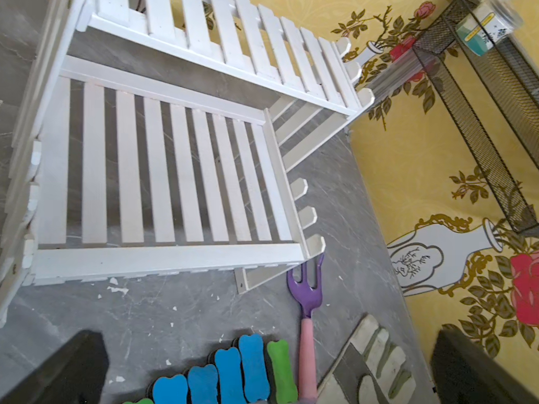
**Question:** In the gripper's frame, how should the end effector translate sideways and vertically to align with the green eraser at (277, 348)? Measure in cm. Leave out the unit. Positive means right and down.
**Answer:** (1.9, 35.1)

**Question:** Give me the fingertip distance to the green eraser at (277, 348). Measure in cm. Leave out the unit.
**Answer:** 43.2

